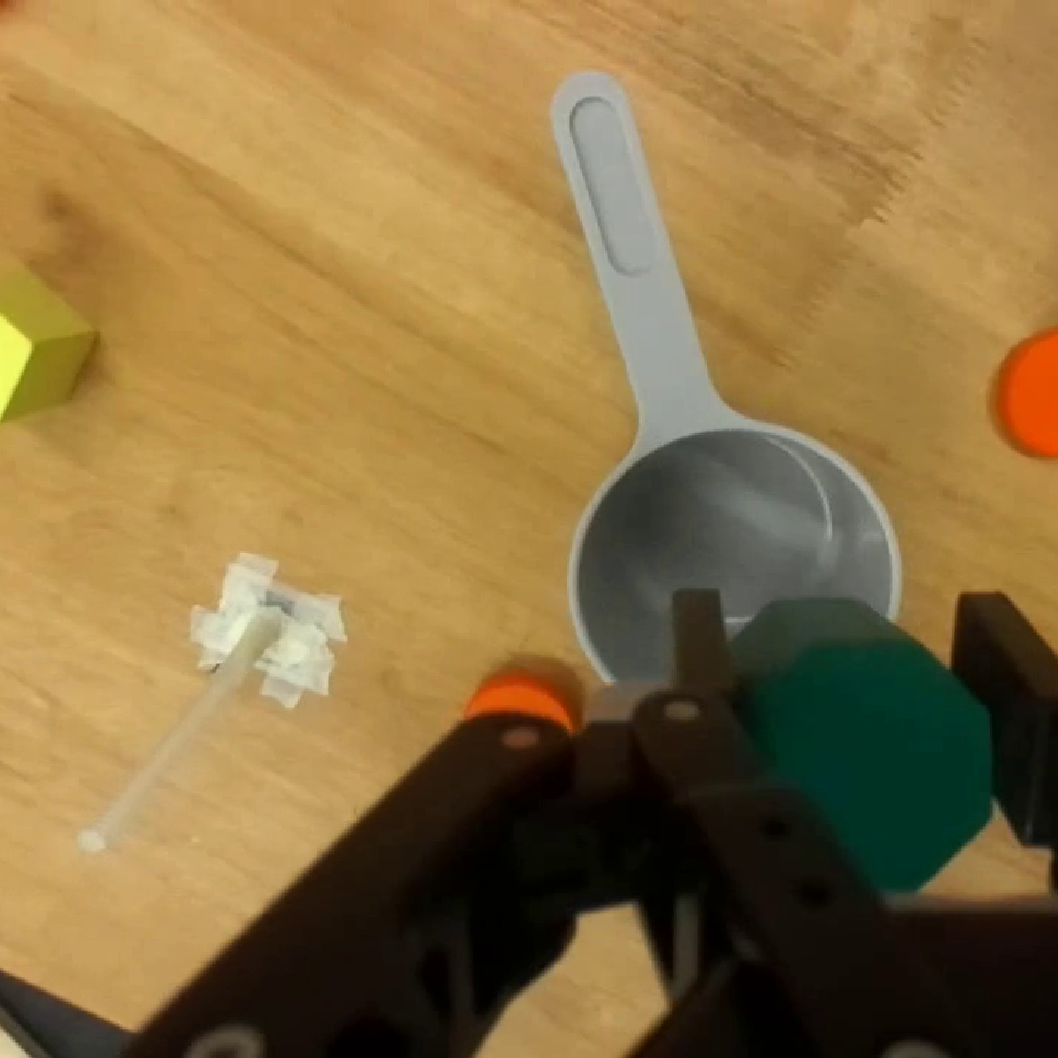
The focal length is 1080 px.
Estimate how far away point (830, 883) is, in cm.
8.9
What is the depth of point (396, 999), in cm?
8.4
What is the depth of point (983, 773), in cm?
14.6
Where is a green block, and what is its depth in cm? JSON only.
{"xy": [875, 772], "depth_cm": 14.6}
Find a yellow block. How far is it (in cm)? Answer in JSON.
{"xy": [3, 350], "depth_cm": 29.2}
